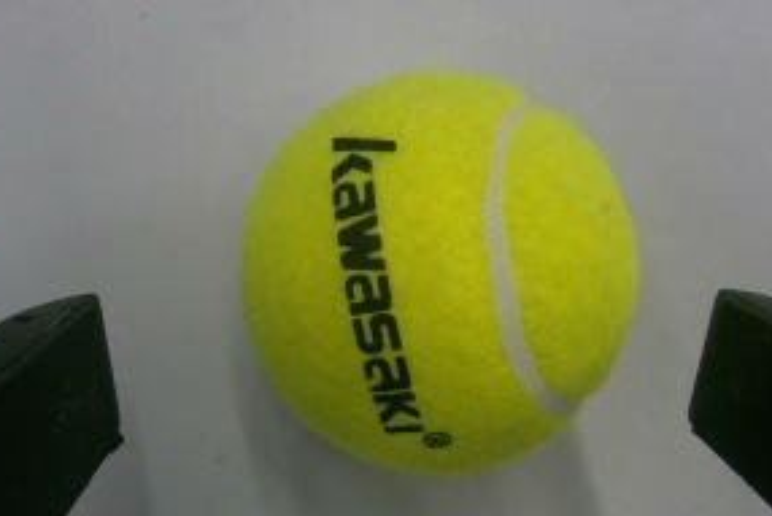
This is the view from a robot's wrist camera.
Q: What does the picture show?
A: A yellow-green Kawasaki tennis ball sits on a pale surface between two dark gripper fingers.
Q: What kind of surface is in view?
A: A plain, light grey surface
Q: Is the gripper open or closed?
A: Open
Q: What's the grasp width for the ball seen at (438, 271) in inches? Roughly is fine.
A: 2 inches
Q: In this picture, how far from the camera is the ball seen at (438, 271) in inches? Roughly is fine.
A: 3 inches
